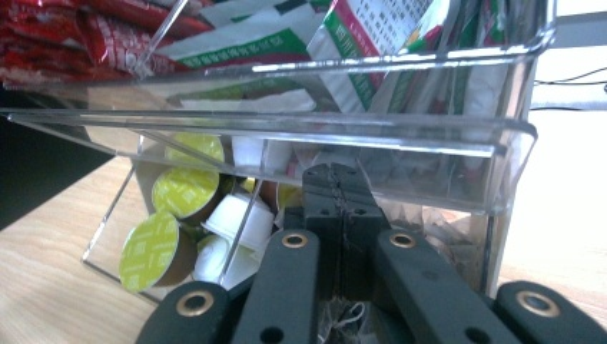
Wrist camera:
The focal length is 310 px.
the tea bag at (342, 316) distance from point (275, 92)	132 mm
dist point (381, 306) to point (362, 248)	14 mm
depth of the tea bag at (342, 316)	168 mm
